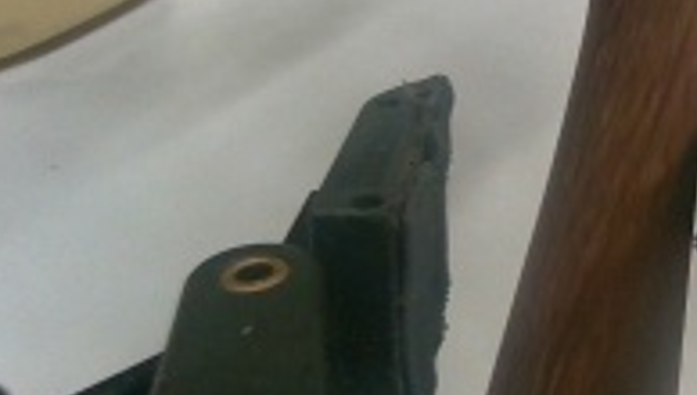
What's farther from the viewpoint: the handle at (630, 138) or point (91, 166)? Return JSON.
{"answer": "point (91, 166)"}
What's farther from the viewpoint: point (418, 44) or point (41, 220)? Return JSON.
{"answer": "point (418, 44)"}
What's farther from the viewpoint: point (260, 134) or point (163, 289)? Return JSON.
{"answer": "point (260, 134)"}
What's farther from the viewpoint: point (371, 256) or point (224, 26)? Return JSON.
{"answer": "point (224, 26)"}
